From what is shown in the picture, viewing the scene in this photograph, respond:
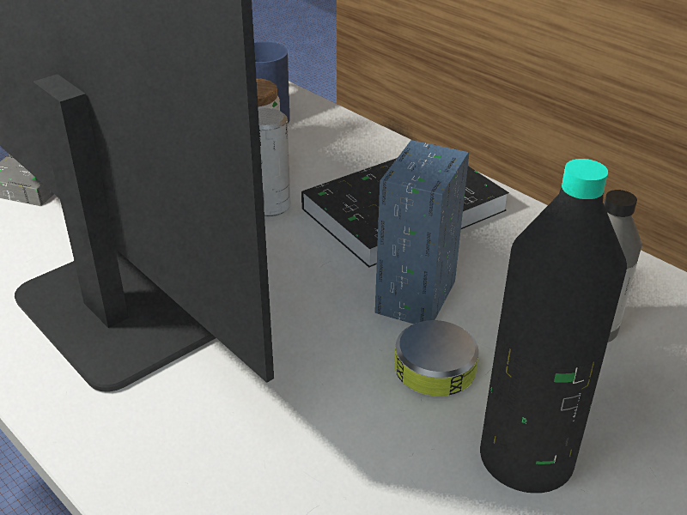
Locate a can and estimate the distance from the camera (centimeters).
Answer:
(435, 358), 84.7 centimeters

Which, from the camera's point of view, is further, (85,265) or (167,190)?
(85,265)

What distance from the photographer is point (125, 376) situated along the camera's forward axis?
85.9 cm

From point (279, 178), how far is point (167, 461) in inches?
16.51

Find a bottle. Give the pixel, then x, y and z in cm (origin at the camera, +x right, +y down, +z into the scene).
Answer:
(553, 335), at (16.1, 6.0, 64.7)

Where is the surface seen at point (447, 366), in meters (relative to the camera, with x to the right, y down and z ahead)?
(0.103, 0.108, 0.837)

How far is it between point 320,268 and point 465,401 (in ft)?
0.866

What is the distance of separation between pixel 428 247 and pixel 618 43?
0.507 meters

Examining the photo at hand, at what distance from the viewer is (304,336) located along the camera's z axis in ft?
3.028

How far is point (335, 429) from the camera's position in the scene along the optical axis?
2.680 feet

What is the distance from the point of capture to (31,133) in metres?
0.936

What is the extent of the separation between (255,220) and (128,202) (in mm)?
226

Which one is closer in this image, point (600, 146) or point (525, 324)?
point (525, 324)

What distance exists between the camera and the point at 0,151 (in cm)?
274.0

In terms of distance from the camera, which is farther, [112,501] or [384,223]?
[384,223]

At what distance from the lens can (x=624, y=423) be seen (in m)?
0.826

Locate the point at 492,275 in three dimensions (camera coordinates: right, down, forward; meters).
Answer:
(0.179, 0.021, 1.013)

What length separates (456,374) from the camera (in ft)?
2.735

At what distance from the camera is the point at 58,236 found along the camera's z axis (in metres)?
1.070
